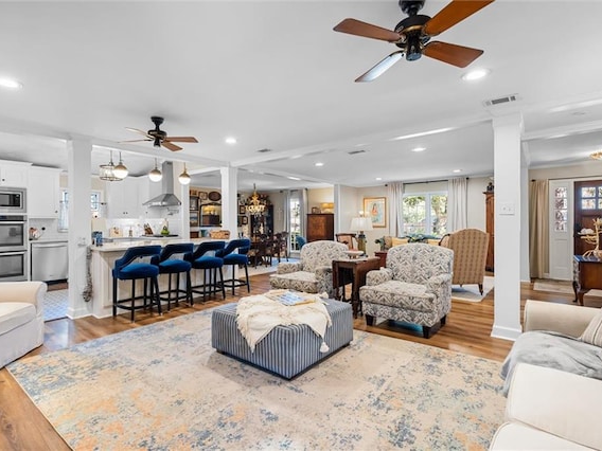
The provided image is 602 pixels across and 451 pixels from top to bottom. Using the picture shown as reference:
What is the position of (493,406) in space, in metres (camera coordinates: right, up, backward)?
(1.29, -1.22, -2.18)

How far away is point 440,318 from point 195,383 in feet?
8.59

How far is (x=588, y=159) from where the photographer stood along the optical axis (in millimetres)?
6450

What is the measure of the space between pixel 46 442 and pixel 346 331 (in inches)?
91.4

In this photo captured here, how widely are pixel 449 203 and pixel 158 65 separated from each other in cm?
827

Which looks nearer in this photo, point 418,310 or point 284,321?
point 284,321

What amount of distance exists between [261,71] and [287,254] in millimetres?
8638

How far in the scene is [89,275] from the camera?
4.34m

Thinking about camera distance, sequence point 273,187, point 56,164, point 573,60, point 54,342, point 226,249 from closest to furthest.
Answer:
1. point 573,60
2. point 54,342
3. point 226,249
4. point 56,164
5. point 273,187

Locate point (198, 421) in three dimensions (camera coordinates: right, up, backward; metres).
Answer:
(-0.65, -1.24, -2.01)

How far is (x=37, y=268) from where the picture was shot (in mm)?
6171

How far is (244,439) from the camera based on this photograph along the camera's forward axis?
6.03ft

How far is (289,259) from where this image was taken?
10.9m

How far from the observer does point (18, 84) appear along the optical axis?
277 centimetres

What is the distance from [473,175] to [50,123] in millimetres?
8759

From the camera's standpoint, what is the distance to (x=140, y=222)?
25.9 ft

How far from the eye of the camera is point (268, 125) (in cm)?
410

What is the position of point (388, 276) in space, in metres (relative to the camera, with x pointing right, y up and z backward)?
(1.11, -0.66, -4.11)

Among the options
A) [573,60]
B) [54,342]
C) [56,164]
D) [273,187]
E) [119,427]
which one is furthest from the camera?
[273,187]

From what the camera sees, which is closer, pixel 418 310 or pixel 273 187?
pixel 418 310

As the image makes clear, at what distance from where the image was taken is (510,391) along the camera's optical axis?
1.40 m

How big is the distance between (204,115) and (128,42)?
1.52 meters
